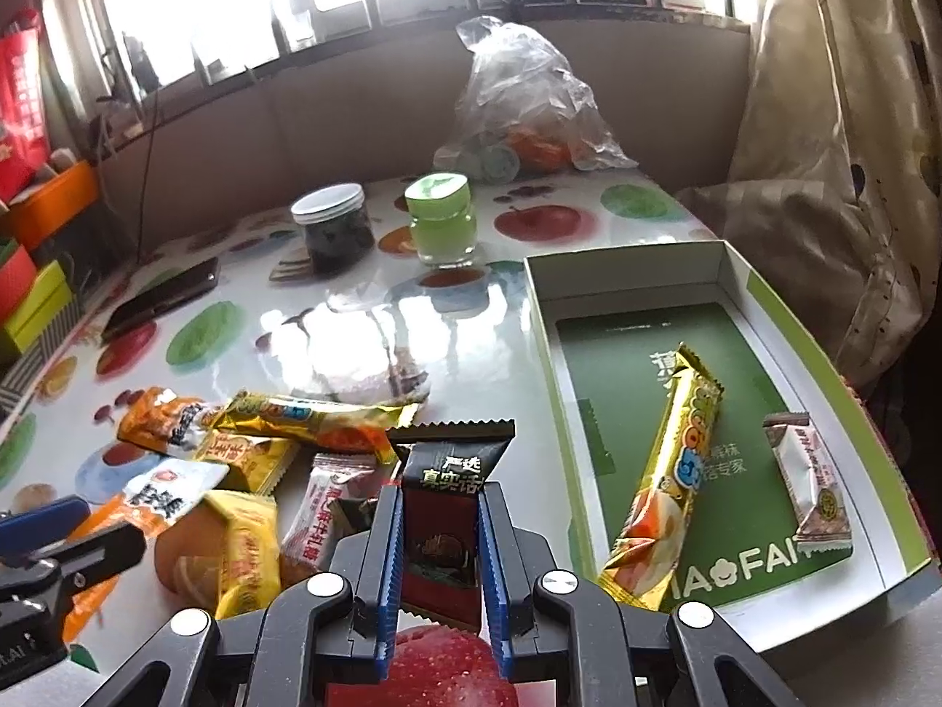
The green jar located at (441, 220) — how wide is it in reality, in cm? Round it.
5 centimeters
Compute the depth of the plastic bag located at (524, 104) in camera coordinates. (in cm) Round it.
41 centimeters
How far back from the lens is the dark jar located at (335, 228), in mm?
385 millimeters
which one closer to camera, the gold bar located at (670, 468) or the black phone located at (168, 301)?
The gold bar
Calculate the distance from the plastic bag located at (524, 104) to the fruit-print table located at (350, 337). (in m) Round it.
0.33 meters
